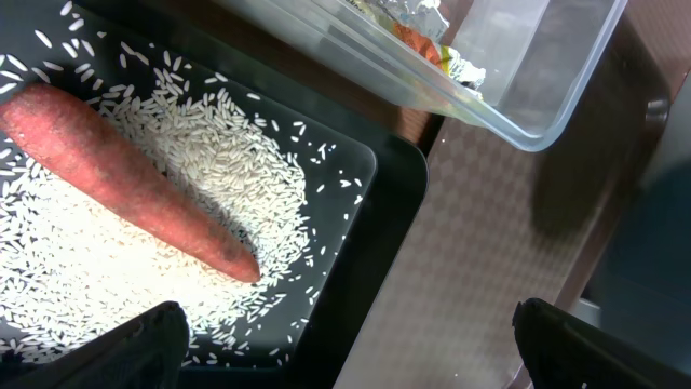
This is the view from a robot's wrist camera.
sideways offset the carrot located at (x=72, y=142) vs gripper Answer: Left: 10.1 cm
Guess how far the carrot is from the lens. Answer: 12.9 cm
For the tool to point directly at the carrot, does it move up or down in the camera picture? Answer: Up
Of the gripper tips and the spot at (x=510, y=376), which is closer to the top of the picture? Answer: The gripper tips
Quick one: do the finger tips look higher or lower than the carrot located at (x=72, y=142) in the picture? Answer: Lower
